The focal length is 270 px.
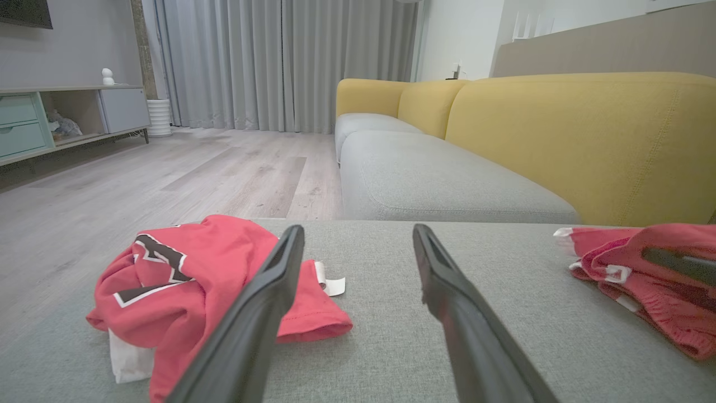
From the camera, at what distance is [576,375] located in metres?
0.198

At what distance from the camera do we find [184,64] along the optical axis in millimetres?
3049

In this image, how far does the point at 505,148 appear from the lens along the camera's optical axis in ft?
3.411

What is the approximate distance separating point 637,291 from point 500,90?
3.629 ft

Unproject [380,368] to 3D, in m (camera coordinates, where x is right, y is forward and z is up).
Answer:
(0.017, 0.198, -0.113)

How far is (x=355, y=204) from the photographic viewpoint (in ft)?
2.438

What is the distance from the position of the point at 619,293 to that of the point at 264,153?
7.940ft

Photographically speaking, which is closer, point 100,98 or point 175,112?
point 100,98

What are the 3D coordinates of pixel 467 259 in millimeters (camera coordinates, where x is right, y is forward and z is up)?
(135, 335, -56)

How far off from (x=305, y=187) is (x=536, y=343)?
4.944ft

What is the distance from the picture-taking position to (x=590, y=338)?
0.748 ft

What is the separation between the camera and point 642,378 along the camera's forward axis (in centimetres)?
19.6

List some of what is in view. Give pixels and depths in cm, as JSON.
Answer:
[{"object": "jersey", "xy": [184, 280], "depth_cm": 19.3}, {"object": "yellow backrest", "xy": [587, 129], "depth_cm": 70.6}]

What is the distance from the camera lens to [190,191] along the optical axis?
1.460 metres

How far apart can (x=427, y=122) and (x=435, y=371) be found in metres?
1.850

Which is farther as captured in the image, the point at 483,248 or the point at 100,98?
the point at 100,98

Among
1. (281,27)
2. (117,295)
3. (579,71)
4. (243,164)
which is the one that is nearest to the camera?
(117,295)

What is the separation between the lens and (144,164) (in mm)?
1839
